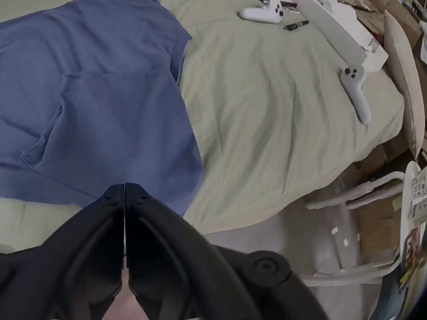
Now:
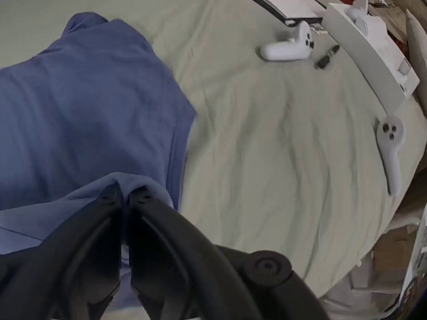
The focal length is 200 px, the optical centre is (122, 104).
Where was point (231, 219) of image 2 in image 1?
[220, 95]
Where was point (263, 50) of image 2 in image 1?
[242, 12]
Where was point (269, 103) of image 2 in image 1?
[243, 39]
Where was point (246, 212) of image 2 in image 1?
[231, 93]
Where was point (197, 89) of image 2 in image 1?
[191, 26]
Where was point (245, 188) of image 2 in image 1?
[228, 79]
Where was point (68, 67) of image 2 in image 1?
[97, 7]
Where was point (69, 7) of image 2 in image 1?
out of view
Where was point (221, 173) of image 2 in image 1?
[209, 68]
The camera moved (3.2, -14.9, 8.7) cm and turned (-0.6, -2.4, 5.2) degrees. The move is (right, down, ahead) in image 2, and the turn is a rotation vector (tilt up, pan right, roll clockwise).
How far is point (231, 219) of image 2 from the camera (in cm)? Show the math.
Match in image 1: (220, 95)
Lens distortion: too large to triangulate
Depth ≈ 16.7 cm
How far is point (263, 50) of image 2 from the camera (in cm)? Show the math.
Match in image 1: (242, 12)
Lens distortion: too large to triangulate
Depth ≈ 26.9 cm
